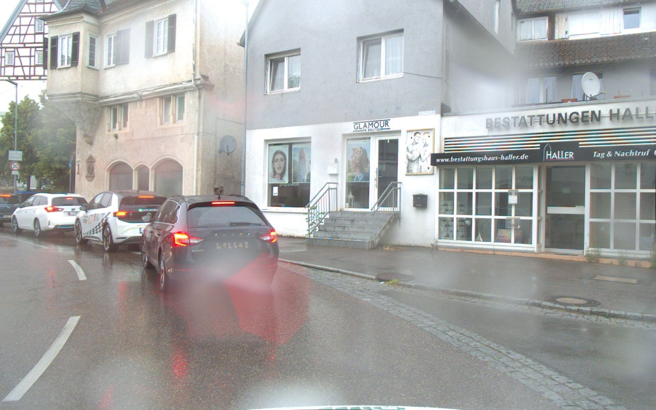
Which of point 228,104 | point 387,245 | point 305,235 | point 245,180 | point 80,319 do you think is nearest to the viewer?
point 80,319

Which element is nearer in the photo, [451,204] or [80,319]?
[80,319]

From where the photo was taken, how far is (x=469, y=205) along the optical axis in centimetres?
1784

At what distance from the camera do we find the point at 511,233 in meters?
14.8

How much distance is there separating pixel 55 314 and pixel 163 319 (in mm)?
1501

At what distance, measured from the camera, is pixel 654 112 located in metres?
12.8

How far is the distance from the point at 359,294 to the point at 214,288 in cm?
227

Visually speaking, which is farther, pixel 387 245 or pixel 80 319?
pixel 387 245

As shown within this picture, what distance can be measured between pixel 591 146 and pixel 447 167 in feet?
12.8

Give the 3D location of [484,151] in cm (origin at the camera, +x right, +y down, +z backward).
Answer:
(404, -128, -1476)

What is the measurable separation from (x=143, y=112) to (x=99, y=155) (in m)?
3.92

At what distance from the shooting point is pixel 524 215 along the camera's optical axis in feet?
46.1

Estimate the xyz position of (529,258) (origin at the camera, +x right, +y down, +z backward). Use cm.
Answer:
(478, 133, -1343)

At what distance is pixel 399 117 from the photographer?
54.2ft

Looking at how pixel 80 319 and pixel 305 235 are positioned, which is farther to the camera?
pixel 305 235

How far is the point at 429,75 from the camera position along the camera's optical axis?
52.5 feet

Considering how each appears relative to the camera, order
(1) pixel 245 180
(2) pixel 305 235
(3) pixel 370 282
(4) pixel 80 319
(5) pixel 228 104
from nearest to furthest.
(4) pixel 80 319 < (3) pixel 370 282 < (2) pixel 305 235 < (1) pixel 245 180 < (5) pixel 228 104

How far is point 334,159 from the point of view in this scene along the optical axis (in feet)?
58.5

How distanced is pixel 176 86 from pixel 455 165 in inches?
497

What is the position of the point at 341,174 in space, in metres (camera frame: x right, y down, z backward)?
(0.27, -0.85, -17.69)

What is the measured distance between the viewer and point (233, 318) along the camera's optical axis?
794 centimetres

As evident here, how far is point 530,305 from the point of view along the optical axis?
8150 millimetres

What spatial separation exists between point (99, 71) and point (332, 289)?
69.4 feet
